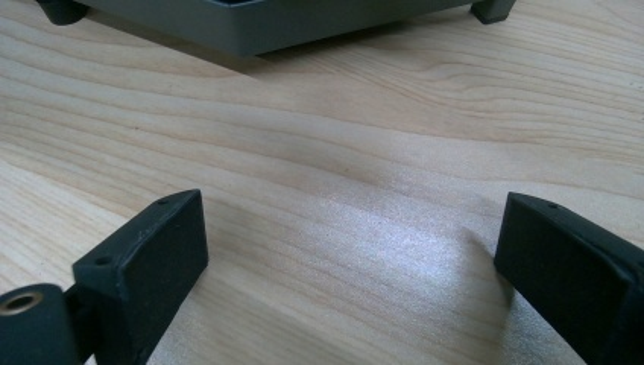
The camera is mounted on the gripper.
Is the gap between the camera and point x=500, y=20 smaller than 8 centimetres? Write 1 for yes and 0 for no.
0
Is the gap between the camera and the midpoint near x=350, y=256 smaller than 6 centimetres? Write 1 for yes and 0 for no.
0
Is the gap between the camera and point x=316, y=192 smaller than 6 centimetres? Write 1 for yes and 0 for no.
0
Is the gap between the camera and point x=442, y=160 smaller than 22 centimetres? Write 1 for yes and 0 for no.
1
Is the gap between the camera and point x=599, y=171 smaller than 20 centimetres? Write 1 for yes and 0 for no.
1
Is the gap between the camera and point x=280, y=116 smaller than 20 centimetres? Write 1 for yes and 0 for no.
1
